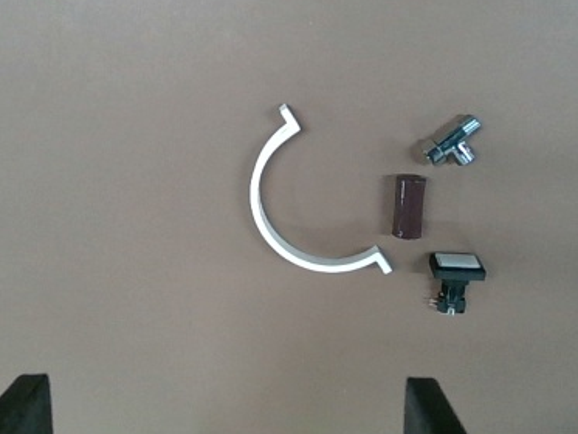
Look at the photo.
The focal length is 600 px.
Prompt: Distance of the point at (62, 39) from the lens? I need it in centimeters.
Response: 58.6 centimeters

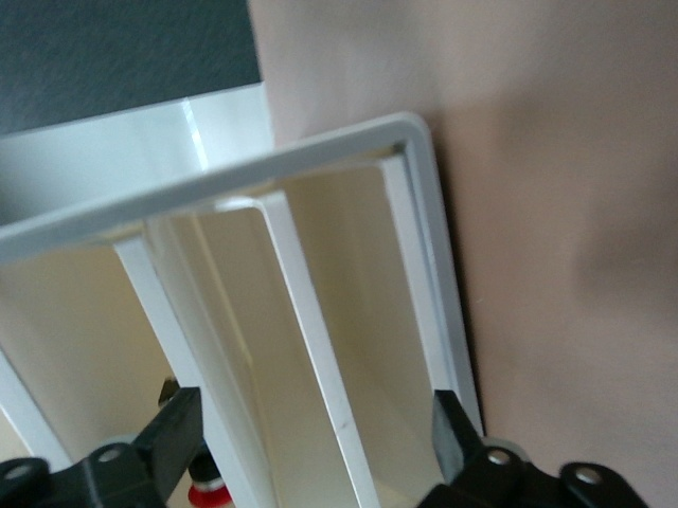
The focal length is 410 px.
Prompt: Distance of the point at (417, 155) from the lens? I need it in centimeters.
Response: 21.4 centimeters

